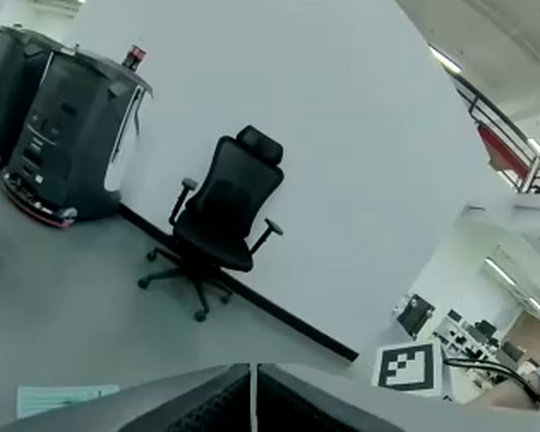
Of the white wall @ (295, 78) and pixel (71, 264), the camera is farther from the white wall @ (295, 78).
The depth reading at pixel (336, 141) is 6.1 feet.
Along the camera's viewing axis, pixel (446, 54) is 18.3 feet out.
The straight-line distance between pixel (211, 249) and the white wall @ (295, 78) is 4.5 feet.
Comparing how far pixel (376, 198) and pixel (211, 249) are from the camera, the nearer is pixel (211, 249).
